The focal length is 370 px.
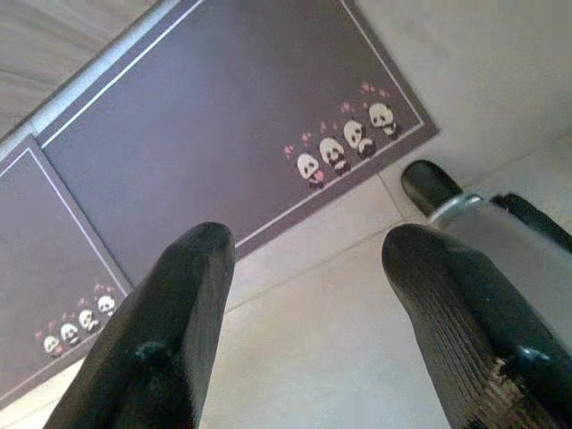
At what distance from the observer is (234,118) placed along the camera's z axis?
651 millimetres

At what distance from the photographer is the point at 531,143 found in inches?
22.37

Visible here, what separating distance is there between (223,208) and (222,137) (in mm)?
133

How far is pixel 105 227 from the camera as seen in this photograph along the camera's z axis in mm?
741

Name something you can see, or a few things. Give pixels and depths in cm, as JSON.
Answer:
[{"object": "floor mat", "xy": [180, 152], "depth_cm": 68.1}]

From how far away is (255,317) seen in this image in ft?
2.322

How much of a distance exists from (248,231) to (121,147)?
305mm

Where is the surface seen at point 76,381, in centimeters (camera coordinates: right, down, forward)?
(-4.2, 3.3, 7.1)

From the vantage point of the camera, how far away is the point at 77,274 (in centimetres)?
77.2

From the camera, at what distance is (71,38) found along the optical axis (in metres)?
0.598

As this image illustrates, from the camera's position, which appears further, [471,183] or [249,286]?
[249,286]

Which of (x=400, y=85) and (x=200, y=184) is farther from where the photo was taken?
(x=200, y=184)

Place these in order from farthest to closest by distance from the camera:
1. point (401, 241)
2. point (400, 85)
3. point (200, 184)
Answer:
1. point (200, 184)
2. point (400, 85)
3. point (401, 241)

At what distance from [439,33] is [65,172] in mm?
756

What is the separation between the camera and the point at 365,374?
67.4cm

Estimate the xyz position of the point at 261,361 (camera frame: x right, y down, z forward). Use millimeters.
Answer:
(-56, 294, 719)

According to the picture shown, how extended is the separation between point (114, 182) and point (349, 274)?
1.632ft

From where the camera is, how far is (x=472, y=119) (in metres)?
0.580
